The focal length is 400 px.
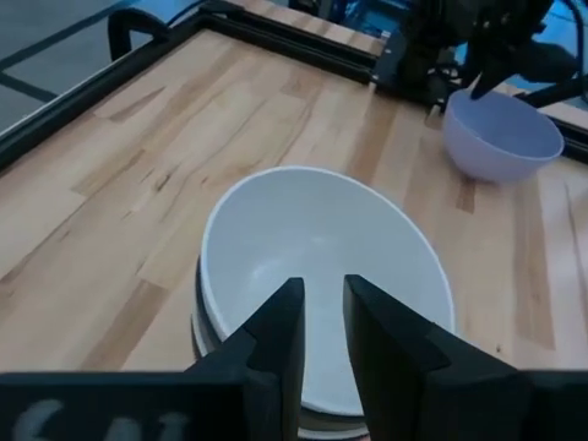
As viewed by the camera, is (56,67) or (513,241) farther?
(56,67)

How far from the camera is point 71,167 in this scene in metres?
0.420

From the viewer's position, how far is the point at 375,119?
59.4 centimetres

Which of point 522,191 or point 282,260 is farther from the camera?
point 522,191

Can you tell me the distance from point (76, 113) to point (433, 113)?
1.683 feet

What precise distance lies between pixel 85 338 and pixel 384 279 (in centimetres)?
23.6

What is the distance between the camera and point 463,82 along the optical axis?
53.7 centimetres

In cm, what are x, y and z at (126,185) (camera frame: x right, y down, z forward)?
(-17.9, -3.7, 41.9)

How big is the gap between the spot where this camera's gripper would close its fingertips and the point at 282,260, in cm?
14.5

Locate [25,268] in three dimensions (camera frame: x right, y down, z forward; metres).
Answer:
(-0.233, 0.042, 0.335)

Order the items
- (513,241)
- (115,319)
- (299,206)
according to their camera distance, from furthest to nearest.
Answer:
(513,241) > (115,319) > (299,206)

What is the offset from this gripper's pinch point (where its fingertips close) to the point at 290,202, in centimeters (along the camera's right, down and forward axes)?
(-1.0, -3.1, 14.1)

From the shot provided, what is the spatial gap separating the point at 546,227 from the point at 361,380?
1.703 ft

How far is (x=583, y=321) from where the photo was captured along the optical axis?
1.365 ft

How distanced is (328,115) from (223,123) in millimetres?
156

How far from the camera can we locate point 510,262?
0.453 meters

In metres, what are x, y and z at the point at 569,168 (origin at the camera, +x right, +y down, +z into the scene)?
(0.417, -0.079, 0.607)

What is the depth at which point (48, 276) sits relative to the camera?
0.335m

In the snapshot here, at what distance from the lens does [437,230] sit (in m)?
0.464

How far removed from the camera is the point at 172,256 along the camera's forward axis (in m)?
0.373

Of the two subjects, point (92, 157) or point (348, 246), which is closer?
point (348, 246)

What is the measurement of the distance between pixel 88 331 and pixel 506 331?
1.250 feet

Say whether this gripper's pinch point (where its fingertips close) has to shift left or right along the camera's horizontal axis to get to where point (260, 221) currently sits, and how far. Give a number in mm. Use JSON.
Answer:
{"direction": "left", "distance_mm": 28}

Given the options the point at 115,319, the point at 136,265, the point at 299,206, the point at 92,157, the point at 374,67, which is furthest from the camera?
the point at 374,67

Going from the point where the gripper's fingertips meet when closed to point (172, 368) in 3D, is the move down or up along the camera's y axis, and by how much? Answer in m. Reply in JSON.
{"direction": "down", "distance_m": 0.095}

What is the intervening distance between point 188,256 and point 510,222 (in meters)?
0.391

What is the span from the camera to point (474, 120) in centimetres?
57.5
